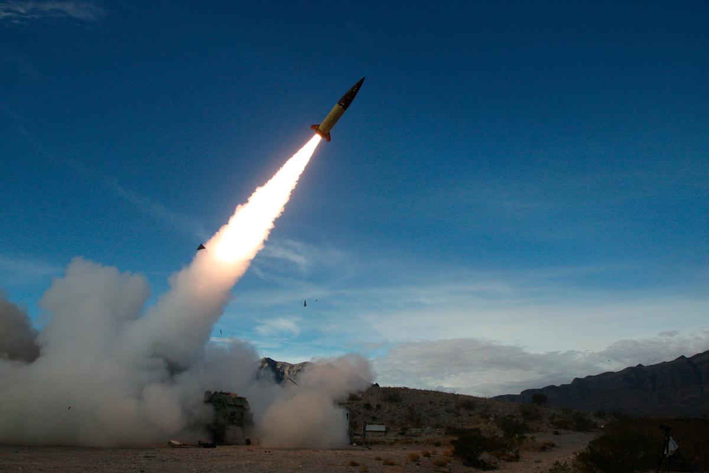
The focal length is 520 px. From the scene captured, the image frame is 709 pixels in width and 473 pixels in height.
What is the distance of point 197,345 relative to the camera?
2683cm

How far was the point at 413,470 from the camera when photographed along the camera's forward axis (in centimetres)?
1656

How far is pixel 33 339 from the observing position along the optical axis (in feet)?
91.4

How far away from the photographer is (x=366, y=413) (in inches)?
1773

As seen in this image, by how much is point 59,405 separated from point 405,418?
1127 inches

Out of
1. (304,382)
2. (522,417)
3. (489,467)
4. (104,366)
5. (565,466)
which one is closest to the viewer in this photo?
(565,466)

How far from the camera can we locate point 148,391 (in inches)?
938

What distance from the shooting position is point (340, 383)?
31.7 metres

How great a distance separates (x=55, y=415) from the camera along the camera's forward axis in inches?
840

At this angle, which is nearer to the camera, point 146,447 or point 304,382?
point 146,447

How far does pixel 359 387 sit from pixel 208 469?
62.4 ft

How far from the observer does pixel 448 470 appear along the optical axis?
59.0 ft

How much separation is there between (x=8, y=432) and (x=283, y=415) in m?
11.5

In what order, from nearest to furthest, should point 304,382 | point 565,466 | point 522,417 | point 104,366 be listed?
point 565,466, point 104,366, point 304,382, point 522,417

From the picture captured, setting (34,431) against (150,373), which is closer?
(34,431)

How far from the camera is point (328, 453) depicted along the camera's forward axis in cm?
2114

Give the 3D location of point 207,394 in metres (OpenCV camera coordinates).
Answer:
(-7.32, 7.82, 25.98)

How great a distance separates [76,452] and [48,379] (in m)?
5.89

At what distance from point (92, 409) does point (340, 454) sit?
10.7 m

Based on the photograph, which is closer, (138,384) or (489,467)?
(489,467)

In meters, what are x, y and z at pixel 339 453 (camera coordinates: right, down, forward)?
(-0.62, 8.87, 21.42)

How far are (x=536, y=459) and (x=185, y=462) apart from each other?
1425cm

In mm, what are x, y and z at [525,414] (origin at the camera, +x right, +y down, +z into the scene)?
(15160, 15736, 46375)
